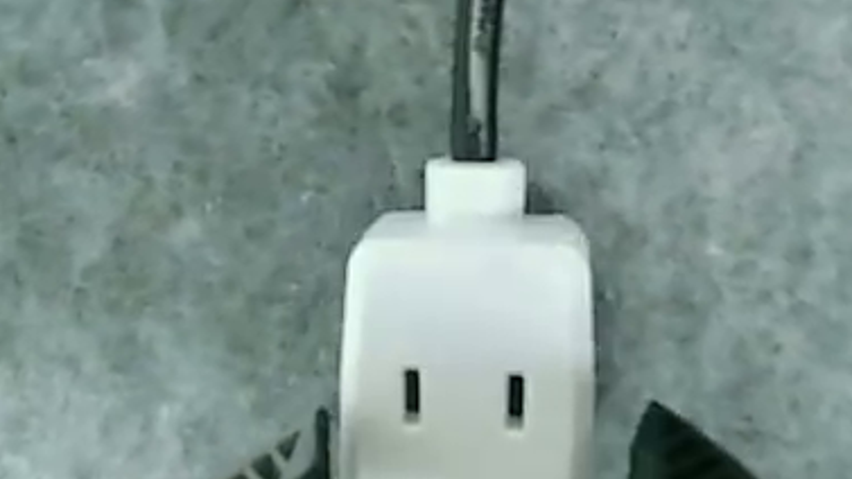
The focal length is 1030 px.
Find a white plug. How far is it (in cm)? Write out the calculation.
Location: (468, 353)
Edge pixels: (343, 393), (594, 399)
Span in the image = √((594 − 343)² + (399 − 393)²) = 251 px
Actual span ≈ 2.8 cm
Distance from the camera = focal length × actual span ÷ span in the image = 1030 × 2.8 ÷ 251 = 11.5 cm
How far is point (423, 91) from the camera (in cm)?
12.5
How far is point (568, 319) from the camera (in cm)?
11.3
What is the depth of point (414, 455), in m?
0.116
